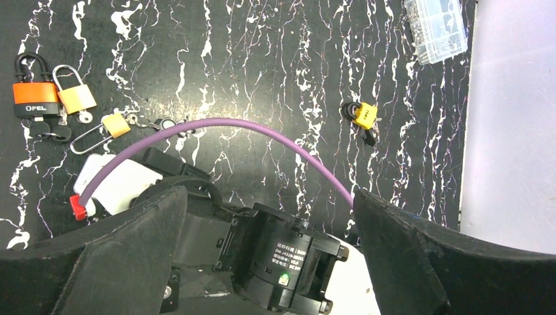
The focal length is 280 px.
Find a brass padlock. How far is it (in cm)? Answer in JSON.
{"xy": [75, 97], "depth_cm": 37.8}
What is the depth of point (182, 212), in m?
0.146
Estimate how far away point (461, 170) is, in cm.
77.2
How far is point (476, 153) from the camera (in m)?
0.790
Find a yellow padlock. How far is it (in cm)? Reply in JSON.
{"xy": [366, 115], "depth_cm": 58.1}
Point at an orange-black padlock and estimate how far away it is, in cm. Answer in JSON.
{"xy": [29, 98], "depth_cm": 34.9}
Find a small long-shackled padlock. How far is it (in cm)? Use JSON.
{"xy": [115, 125], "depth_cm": 39.9}
